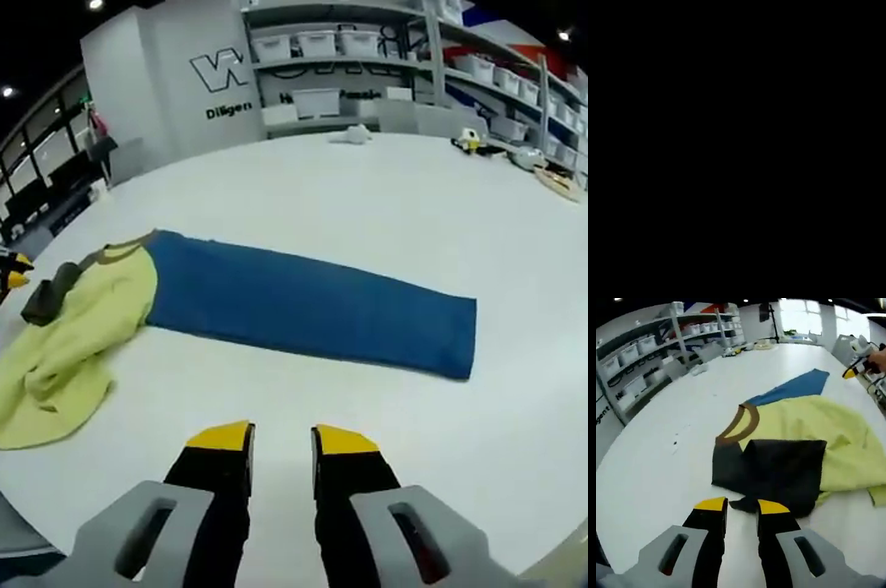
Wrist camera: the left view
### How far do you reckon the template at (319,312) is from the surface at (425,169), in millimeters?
496 millimeters

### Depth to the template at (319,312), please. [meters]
0.218 meters

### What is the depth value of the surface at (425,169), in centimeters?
49.2 centimeters

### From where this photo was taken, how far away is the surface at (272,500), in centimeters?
11.7 centimeters

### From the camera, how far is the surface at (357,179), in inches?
17.8 inches

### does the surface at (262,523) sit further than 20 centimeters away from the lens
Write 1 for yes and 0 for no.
0

